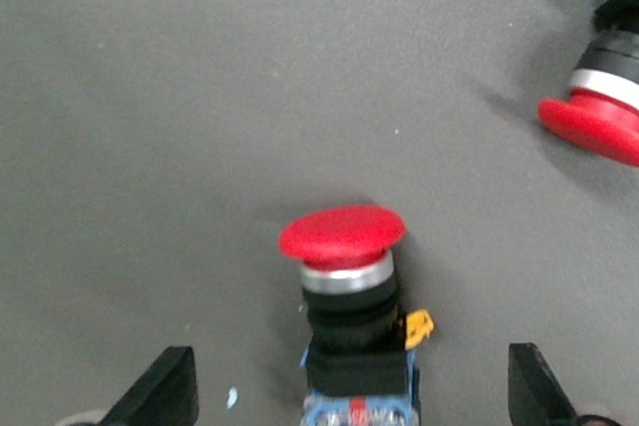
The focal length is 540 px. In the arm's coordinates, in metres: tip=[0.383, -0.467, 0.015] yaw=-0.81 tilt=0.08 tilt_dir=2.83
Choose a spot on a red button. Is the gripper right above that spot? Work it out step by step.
Red button: pixel (349, 324)
Going straight down, the gripper lands at: (354, 380)
Gap right in the picture ≈ -0.001 m
Gap up in the picture ≈ 0.019 m
Picture right, in the arm's axes = (cos(yaw), sin(yaw)) = (cos(-0.81), sin(-0.81)) = (0.689, -0.724)
Picture up, in the arm's axes = (-sin(yaw), cos(yaw)) = (0.724, 0.689)
Move = gap right × picture right + gap up × picture up = -0.001 × (0.689, -0.724) + 0.019 × (0.724, 0.689) = (0.013, 0.014) m
New position = tip + move = (0.383, -0.467) + (0.013, 0.014) = (0.396, -0.453) m
Distance to move = √(0.013² + 0.014²) = 0.019 m
Lined up (within 0.02 m)? 0.019 < 0.02, so yes
